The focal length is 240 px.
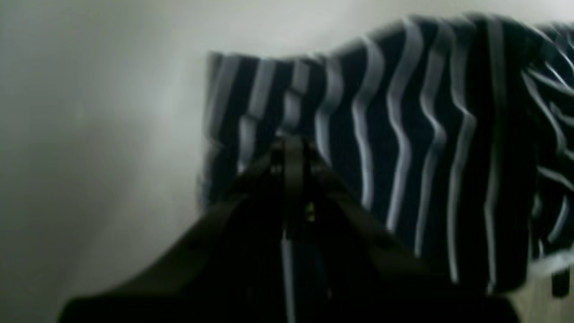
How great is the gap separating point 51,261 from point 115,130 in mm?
94

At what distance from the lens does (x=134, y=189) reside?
16.7 cm

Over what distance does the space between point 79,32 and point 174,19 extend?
71mm

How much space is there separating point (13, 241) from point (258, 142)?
0.575 feet

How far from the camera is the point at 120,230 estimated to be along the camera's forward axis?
163 mm

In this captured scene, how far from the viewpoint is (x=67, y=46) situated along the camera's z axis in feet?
0.588

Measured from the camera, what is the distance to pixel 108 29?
0.601 feet

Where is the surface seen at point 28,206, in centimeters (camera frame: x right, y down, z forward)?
(-17.9, 2.9, 16.1)

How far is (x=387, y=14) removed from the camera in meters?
0.194

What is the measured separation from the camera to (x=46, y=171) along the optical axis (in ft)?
0.543

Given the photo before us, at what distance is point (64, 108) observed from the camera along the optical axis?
0.565ft

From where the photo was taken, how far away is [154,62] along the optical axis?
181 mm

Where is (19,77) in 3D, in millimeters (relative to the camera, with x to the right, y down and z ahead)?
(-200, -64, 174)

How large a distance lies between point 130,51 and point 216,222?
7.17 inches

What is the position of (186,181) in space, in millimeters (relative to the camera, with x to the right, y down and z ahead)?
(-74, 12, 170)

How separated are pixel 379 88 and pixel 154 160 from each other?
0.178 meters

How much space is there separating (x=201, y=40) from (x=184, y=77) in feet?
0.108

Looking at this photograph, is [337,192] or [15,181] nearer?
[337,192]

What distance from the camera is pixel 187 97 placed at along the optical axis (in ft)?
0.584

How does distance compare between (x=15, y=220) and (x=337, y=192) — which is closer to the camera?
(x=337, y=192)
